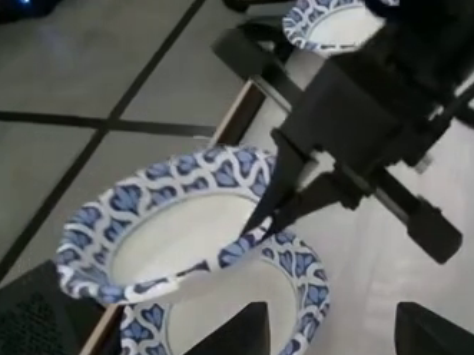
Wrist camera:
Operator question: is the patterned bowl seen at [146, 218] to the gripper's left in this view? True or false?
true
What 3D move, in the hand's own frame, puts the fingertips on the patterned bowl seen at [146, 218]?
left: 12.9 cm / down: 5.5 cm / forward: 27.1 cm
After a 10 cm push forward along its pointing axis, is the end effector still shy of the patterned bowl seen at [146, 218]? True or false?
true
